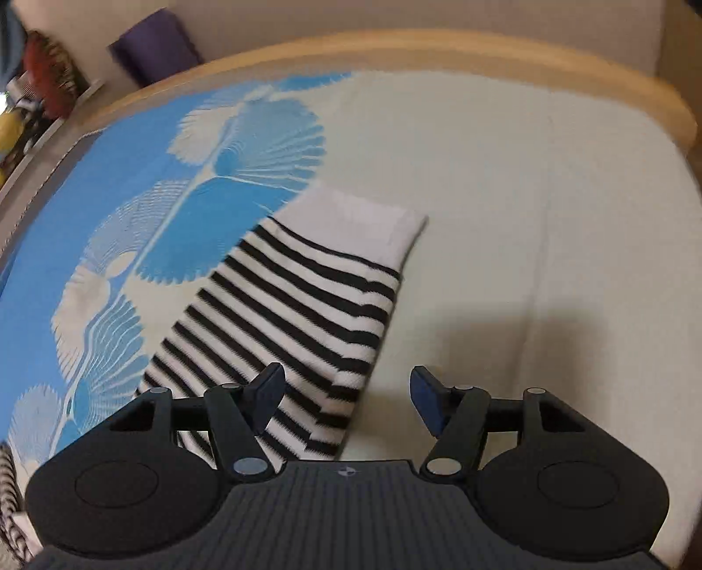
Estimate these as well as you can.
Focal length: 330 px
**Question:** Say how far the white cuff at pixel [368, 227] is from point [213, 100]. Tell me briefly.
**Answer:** The white cuff at pixel [368, 227] and point [213, 100] sit about 375 mm from each other.

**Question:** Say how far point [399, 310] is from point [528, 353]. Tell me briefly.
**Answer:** Point [399, 310] and point [528, 353] sit about 76 mm from each other.

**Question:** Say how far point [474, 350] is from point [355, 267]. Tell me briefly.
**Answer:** Point [474, 350] and point [355, 267] sit about 87 mm from each other.

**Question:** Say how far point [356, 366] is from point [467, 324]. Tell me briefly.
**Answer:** Point [356, 366] and point [467, 324] sit about 64 mm from each other.

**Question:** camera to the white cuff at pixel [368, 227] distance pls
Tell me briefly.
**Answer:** In camera coordinates, the white cuff at pixel [368, 227] has a depth of 216 mm.

